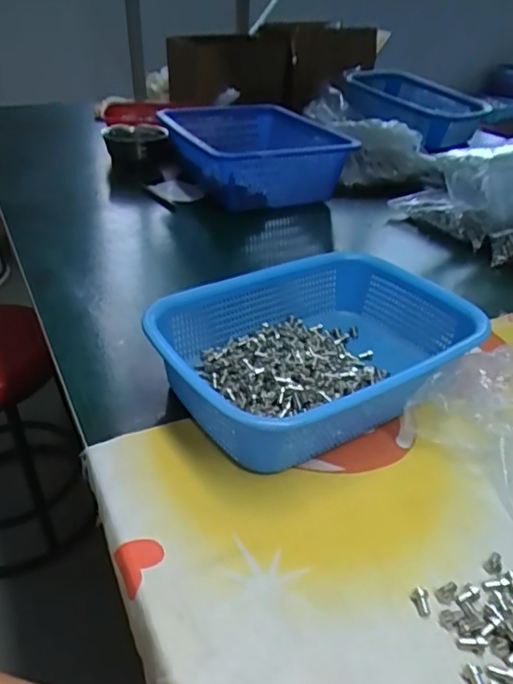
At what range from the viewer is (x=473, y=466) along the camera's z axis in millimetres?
430

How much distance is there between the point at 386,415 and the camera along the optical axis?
0.455 m

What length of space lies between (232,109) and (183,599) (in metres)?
0.947

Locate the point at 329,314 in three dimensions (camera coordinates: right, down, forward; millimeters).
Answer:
(82, -31, 608)

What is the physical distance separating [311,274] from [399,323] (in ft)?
0.351

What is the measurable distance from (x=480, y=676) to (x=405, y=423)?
19.6 cm

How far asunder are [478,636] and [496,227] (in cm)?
61.7

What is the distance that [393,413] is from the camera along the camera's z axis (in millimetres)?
456

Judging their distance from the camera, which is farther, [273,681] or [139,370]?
[139,370]

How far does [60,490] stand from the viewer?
1.200 m

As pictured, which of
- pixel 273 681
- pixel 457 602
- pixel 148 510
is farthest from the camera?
pixel 148 510

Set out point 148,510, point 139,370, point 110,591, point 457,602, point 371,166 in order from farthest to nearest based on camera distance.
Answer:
1. point 110,591
2. point 371,166
3. point 139,370
4. point 148,510
5. point 457,602

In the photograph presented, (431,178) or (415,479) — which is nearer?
(415,479)

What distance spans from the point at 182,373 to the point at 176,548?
130 millimetres

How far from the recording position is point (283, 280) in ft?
1.879

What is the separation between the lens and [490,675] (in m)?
0.299

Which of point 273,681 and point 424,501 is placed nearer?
point 273,681

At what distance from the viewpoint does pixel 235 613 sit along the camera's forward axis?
326mm

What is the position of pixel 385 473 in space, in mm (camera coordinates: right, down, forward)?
(103, 104, 427)

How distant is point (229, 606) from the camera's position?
1.082 ft

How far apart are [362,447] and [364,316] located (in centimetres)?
19.0

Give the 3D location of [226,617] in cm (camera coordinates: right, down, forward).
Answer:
(-1.8, 16.6, 32.4)

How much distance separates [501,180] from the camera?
0.758 meters
